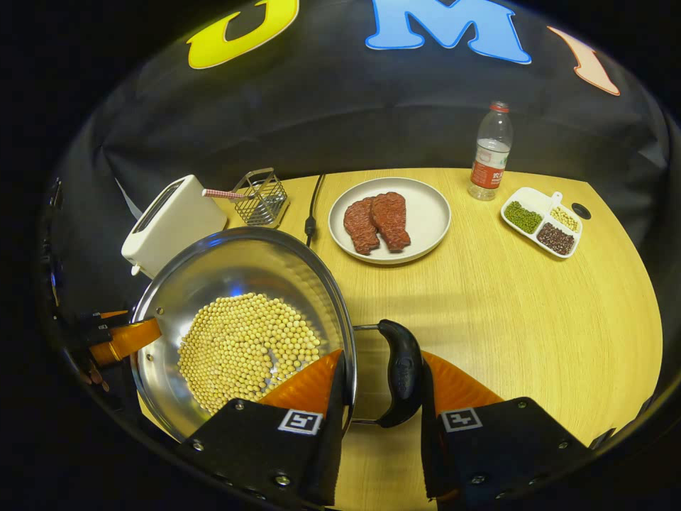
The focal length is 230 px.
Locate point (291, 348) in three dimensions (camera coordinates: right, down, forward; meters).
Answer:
(-0.050, 0.100, 0.200)

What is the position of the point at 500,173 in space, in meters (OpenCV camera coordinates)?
(0.278, -0.172, 0.310)

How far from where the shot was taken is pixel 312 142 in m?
0.461

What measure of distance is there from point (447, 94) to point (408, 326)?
19.34 inches

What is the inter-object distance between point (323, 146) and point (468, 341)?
0.512 m

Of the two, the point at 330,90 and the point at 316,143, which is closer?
the point at 330,90

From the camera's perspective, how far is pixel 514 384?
0.174 meters

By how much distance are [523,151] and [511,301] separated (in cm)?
41.2

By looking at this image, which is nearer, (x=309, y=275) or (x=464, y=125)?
(x=309, y=275)

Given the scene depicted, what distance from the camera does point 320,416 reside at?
0.065 m

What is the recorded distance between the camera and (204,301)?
24.7 centimetres

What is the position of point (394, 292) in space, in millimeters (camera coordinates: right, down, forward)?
(74, 58, 310)

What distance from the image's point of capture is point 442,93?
0.312 meters

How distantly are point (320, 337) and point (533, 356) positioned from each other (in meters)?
0.267

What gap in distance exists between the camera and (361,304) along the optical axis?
0.310 meters

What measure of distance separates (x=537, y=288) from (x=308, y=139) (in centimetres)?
55.1

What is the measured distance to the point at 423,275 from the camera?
31.4 cm

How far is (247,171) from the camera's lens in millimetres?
528

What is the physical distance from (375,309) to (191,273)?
0.809 feet

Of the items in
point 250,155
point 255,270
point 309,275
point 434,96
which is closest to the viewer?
point 309,275

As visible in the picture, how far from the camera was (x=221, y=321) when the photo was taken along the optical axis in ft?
0.773

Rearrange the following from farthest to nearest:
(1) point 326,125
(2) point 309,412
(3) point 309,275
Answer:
(1) point 326,125
(3) point 309,275
(2) point 309,412

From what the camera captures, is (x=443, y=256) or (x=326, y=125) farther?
(x=326, y=125)
